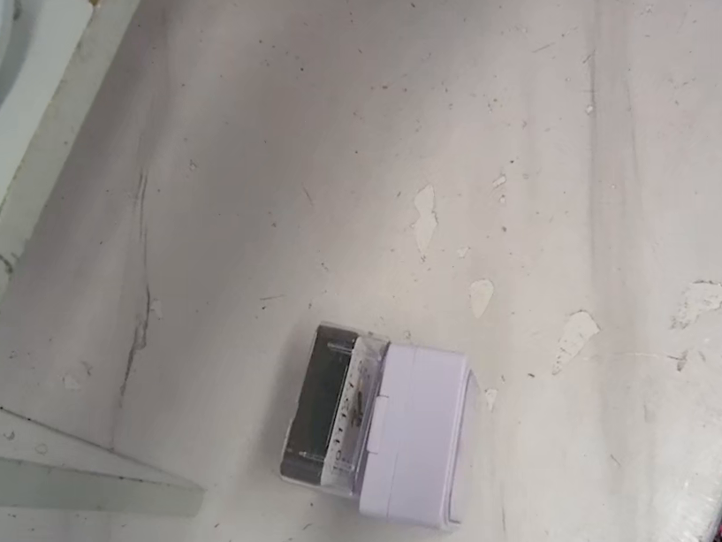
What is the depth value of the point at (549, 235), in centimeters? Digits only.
29.0
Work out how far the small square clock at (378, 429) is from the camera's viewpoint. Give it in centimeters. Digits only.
21.1
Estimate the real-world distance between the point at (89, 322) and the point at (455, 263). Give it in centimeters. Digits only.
19.2
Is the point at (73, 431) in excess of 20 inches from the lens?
no
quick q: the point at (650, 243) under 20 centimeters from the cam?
no
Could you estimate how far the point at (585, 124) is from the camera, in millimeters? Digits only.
309
